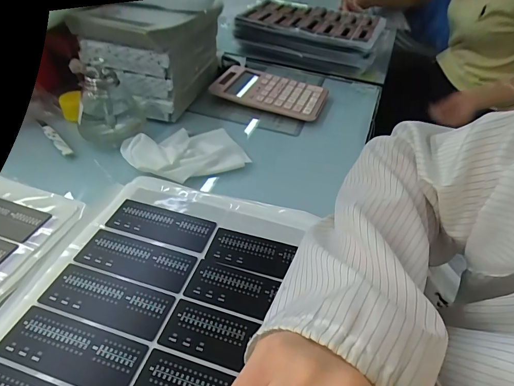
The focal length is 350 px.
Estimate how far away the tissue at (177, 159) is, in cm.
44.0
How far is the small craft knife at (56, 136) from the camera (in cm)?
45.2
